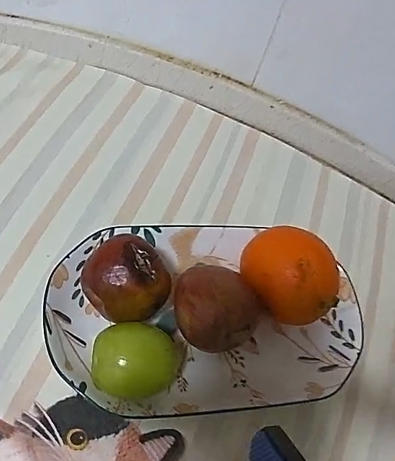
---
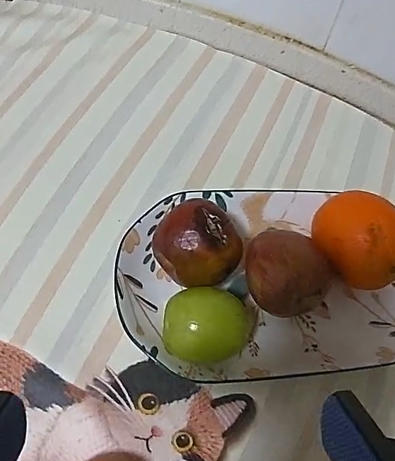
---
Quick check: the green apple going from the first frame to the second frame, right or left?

right

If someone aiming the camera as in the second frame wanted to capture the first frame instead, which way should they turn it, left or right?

right

